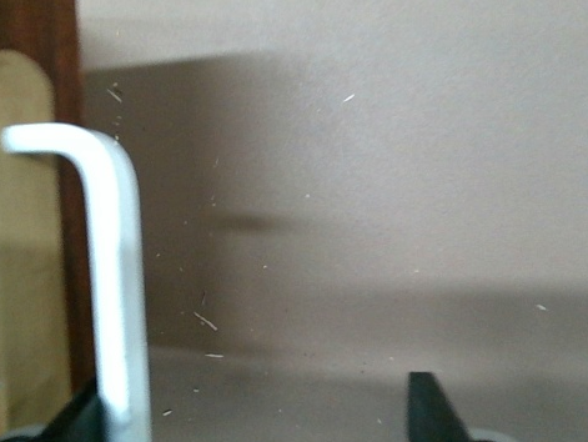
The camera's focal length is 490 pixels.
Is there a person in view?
No, there is no person in view.
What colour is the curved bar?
The curved bar is white.
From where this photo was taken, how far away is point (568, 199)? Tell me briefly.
Estimated at 236 millimetres.
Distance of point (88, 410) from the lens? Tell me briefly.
126 millimetres from the camera.
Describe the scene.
A pale, curved bar stands at the left, in front of a dark reddish-brown edge and a tan panel. The rest of the view is a plain greyish-beige surface with soft shadows and scattered small bits of debris. Dark, blurry shapes poke in at the bottom edge.
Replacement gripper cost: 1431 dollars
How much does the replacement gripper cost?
1431 dollars
